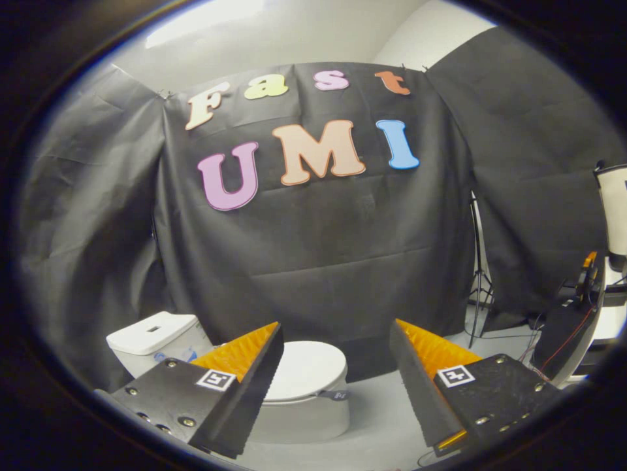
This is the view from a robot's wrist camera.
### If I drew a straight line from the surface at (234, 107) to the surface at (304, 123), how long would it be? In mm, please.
Looks like 439 mm.

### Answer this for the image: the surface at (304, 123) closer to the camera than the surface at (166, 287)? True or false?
False.

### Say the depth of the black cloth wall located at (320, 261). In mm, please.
Estimated at 868 mm.

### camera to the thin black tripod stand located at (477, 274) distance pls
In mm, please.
The camera is 926 mm from the thin black tripod stand located at (477, 274).

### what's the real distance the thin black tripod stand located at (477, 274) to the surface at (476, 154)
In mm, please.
They're about 768 mm apart.

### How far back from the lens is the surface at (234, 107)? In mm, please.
I'd say 908 mm.

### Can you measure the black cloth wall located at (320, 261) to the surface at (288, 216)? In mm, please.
Around 252 mm.

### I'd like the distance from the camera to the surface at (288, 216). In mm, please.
878 mm or so.

